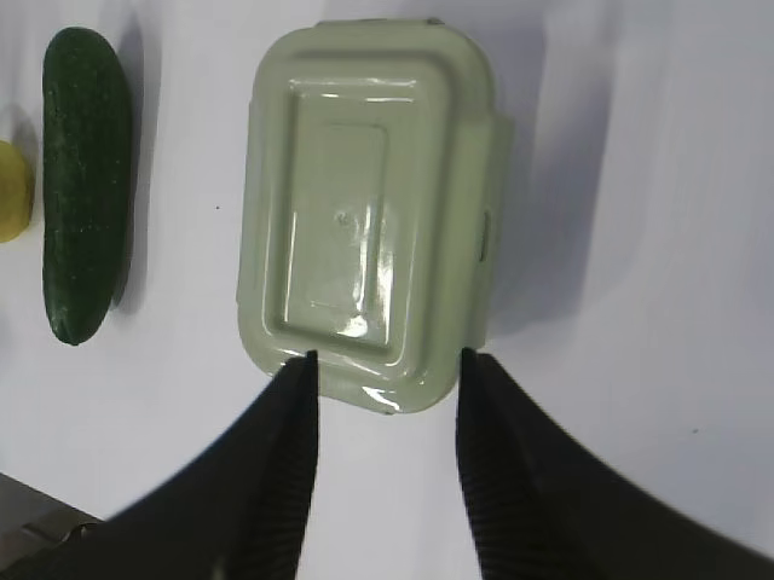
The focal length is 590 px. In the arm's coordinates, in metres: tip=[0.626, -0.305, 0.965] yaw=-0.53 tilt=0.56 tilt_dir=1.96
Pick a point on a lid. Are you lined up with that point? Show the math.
Lid: at (377, 148)
Going straight down, the gripper lands at: (530, 295)
Gap right in the picture: about -0.042 m
Gap up in the picture: about 0.059 m
Picture right, in the arm's axes = (cos(yaw), sin(yaw)) = (cos(-0.53), sin(-0.53)) = (0.863, -0.506)
Picture up, in the arm's axes = (-sin(yaw), cos(yaw)) = (0.506, 0.863)
Move = gap right * picture right + gap up * picture up = -0.042 * (0.863, -0.506) + 0.059 * (0.506, 0.863) = (-0.006, 0.072) m
New position = tip + move = (0.626, -0.305) + (-0.006, 0.072) = (0.620, -0.233) m
Length of the move = sqrt((-0.006)^2 + 0.072^2) = 0.072 m
Lined up (within 0.02 m)? 0.072 >= 0.02, so no
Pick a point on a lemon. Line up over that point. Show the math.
Lemon: at (15, 169)
Going straight down, the gripper lands at: (530, 295)
Gap right in the picture: about -0.317 m
Gap up in the picture: about 0.061 m
Picture right, in the arm's axes = (cos(yaw), sin(yaw)) = (cos(-0.53), sin(-0.53)) = (0.863, -0.506)
Picture up, in the arm's axes = (-sin(yaw), cos(yaw)) = (0.506, 0.863)
Move = gap right * picture right + gap up * picture up = -0.317 * (0.863, -0.506) + 0.061 * (0.506, 0.863) = (-0.243, 0.213) m
New position = tip + move = (0.626, -0.305) + (-0.243, 0.213) = (0.383, -0.092) m
Length of the move = sqrt((-0.243)^2 + 0.213^2) = 0.323 m
Lined up already (within 0.02 m)? 0.323 >= 0.02, so no
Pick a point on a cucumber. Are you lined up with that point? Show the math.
Cucumber: at (87, 99)
Going straight down, the gripper lands at: (530, 295)
Gap right in the picture: about -0.227 m
Gap up in the picture: about 0.094 m
Picture right, in the arm's axes = (cos(yaw), sin(yaw)) = (cos(-0.53), sin(-0.53)) = (0.863, -0.506)
Picture up, in the arm's axes = (-sin(yaw), cos(yaw)) = (0.506, 0.863)
Move = gap right * picture right + gap up * picture up = -0.227 * (0.863, -0.506) + 0.094 * (0.506, 0.863) = (-0.148, 0.196) m
New position = tip + move = (0.626, -0.305) + (-0.148, 0.196) = (0.478, -0.109) m
Length of the move = sqrt((-0.148)^2 + 0.196^2) = 0.246 m
Lined up (within 0.02 m)? 0.246 >= 0.02, so no
